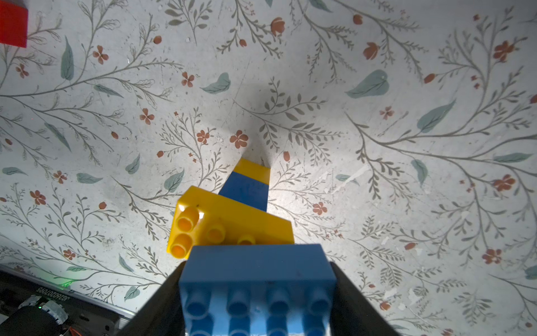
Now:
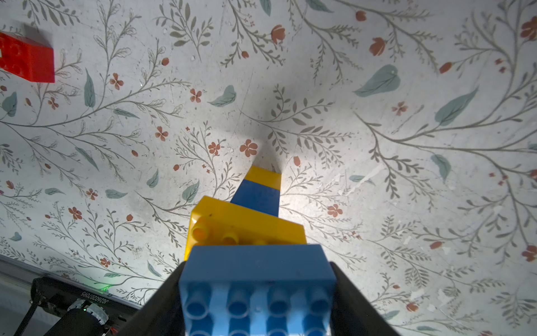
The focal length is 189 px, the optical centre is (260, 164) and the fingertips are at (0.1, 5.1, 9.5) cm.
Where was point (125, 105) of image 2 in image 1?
[108, 82]
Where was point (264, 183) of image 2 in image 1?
[253, 177]
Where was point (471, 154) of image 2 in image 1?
[446, 161]
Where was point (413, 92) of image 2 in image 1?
[399, 99]
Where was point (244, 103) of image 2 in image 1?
[238, 93]
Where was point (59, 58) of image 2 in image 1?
[35, 21]
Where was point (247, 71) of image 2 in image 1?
[244, 60]
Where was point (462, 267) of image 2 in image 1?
[431, 268]
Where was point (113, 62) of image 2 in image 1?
[99, 34]
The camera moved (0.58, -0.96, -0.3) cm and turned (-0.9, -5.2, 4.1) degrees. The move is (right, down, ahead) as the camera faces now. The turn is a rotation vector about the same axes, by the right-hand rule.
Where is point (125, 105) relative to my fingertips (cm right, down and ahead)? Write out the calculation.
In image 1: (108, 82)
Lens distortion: small
Without the rotation = (108, 82) rotated by (0.9, 5.2, -4.1) degrees = (128, 94)
Shift in y = 94 - 105 = -11 px
Pixels from centre = 94 - 164 = -70 px
Depth = (focal length * move down - pixels from centre * move ahead) / shift = (189 * (-0.96) - (-70) * (-0.3)) / (-11) = (-181.44 - 21) / (-11) = -202.44 / (-11) = 18.4 cm
Right of the camera ~ -13.1 cm
Down from the camera ~ -5.4 cm
Offset = (right, down, depth) - fingertips = (-13.1, -5.4, 18.4) - (0.1, 5.1, 9.5) = (-13.2, -10.5, 8.9) cm
Between the fingers? no
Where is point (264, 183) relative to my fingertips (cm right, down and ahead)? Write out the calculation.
In image 1: (253, 177)
Lens distortion: small
Without the rotation = (253, 177) rotated by (0.9, 5.2, -4.1) degrees = (271, 174)
Shift in y = 174 - 183 = -9 px, too small to triangulate
Depth ~ 16.1 cm
Right of the camera = (x - centre x) * depth / focal length = (264 - 260) * 16.1 / 189 = 0.3 cm
Down from the camera = (y - centre y) * depth / focal length = (183 - 164) * 16.1 / 189 = 1.6 cm
Offset = (right, down, depth) - fingertips = (0.3, 1.6, 16.1) - (0.1, 5.1, 9.5) = (0.2, -3.5, 6.6) cm
Between the fingers? no
